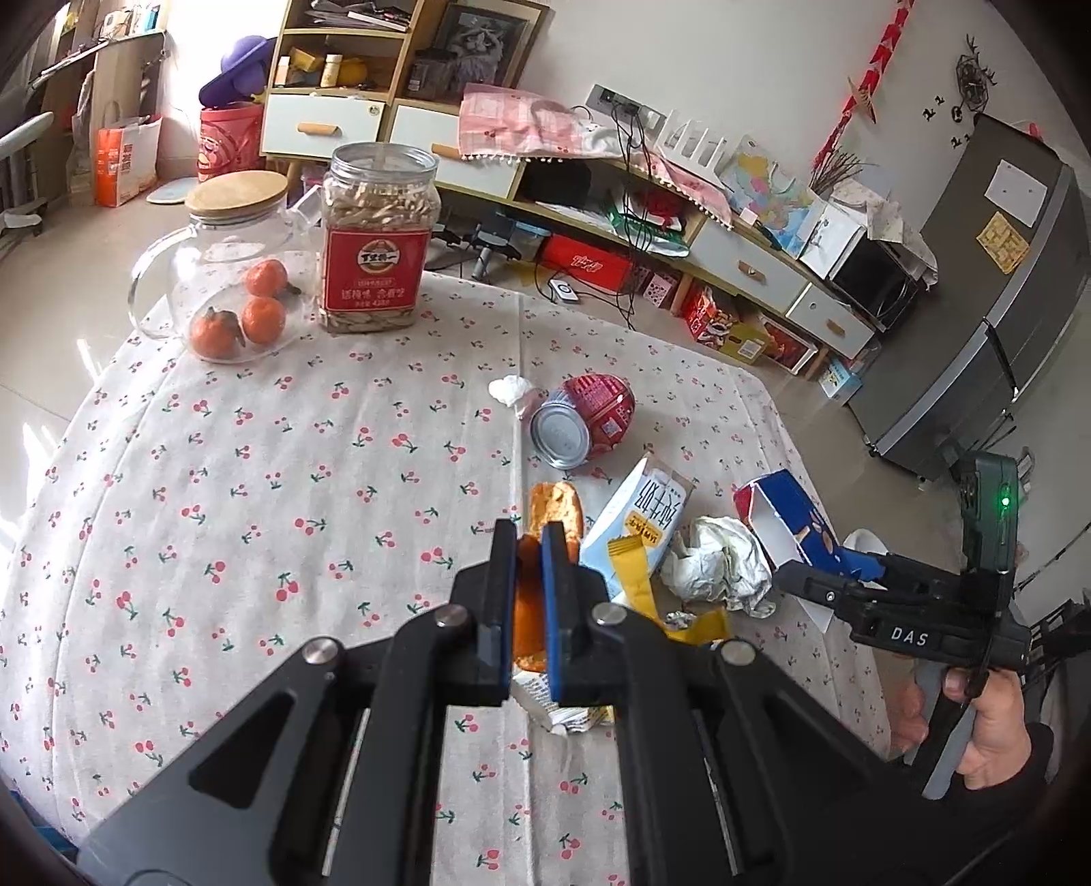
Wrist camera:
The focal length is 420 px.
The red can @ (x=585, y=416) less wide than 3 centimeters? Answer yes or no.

No

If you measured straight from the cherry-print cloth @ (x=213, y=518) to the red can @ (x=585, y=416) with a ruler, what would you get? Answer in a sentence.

In the real scene, the cherry-print cloth @ (x=213, y=518) and the red can @ (x=585, y=416) are separated by 27.2 centimeters, point to point.

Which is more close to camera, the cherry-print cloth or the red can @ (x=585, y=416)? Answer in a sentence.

In this photo, of the cherry-print cloth and the red can @ (x=585, y=416), the one closer to the camera is the cherry-print cloth.

